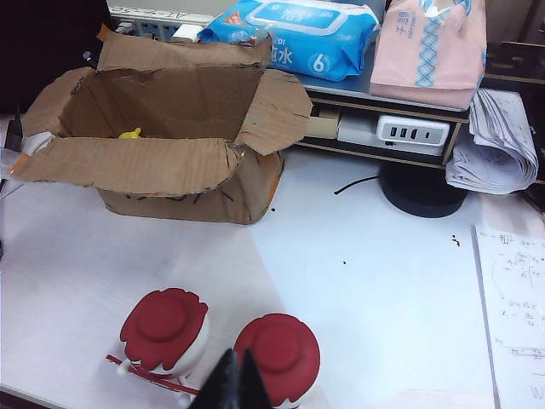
direct distance the paper box at [162, 167]–the guitar doll at [278, 354] (inches): 7.2
breadth of the paper box at [162, 167] (inches): 7.9
farther object (the guitar doll at [278, 354] | the paper box at [162, 167]): paper box
